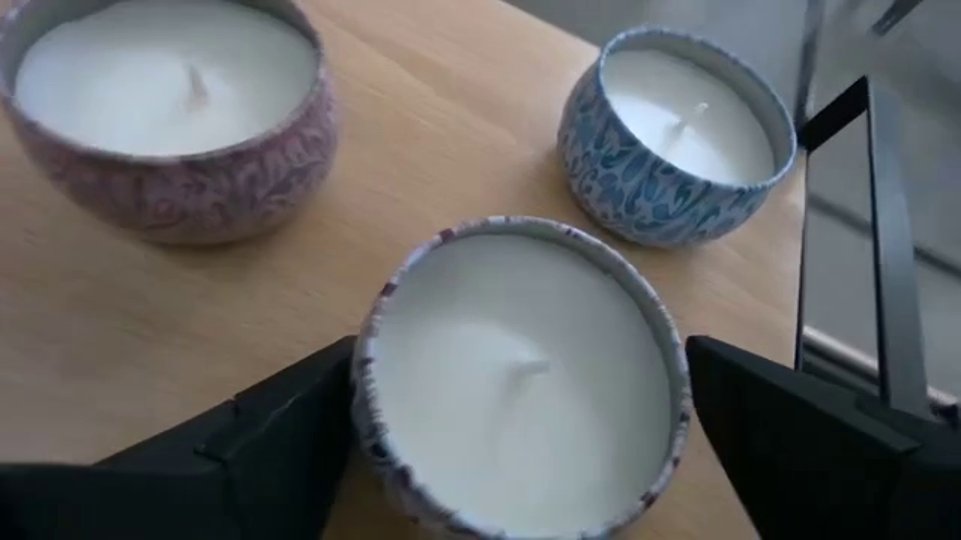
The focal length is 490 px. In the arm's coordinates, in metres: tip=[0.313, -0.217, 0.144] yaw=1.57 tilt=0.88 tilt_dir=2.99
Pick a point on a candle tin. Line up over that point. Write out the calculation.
Candle tin: at (523, 374)
Spot straight below the gripper: (537, 354)
Offset right in the picture ≈ -0.009 m
Offset up in the picture ≈ -0.011 m
Picture right, in the arm's axes = (cos(yaw), sin(yaw)) = (cos(1.57), sin(1.57)) = (0.001, 1.000)
Picture up, in the arm's axes = (-sin(yaw), cos(yaw)) = (-1.000, 0.001)
Move = offset right · picture right + offset up · picture up = -0.009 · (0.001, 1.000) + (-0.011) · (-1.000, 0.001) = (0.011, -0.009) m
Target = tip + move = (0.313, -0.217) + (0.011, -0.009) = (0.324, -0.226) m
Length of the move = √(0.011² + (-0.009)²) = 0.014 m
Lined up before the move (within 0.02 m)? 0.014 < 0.02, so yes
